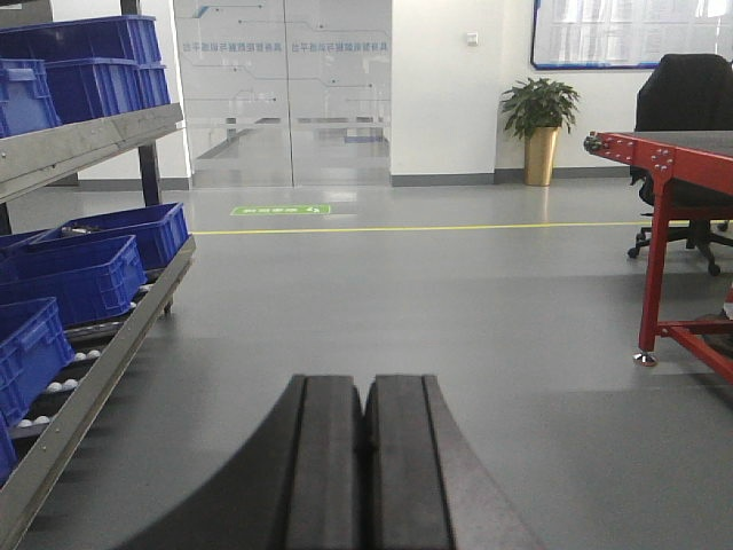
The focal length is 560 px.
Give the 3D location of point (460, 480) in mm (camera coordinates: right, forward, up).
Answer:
(15, 85, -34)

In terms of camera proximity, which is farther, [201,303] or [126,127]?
[201,303]

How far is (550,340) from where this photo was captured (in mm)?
2193

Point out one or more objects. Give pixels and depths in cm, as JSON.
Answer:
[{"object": "office chair", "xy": [684, 96], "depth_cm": 317.0}]

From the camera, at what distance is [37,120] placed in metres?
1.22

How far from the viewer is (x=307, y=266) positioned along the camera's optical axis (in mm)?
3078

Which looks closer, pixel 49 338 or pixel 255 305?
pixel 49 338

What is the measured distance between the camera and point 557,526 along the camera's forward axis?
1306mm

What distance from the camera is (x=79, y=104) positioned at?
150.7cm

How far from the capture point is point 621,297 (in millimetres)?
2607

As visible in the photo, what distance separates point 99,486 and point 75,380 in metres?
0.36

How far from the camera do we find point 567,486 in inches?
56.38

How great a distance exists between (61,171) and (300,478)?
1.26 meters

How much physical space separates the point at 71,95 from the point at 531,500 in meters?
1.57

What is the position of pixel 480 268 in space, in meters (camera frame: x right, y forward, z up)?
(0.652, 3.010, -0.092)

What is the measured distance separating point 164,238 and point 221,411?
2.188ft

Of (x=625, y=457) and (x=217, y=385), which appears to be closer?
(x=625, y=457)

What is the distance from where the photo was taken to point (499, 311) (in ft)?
8.11
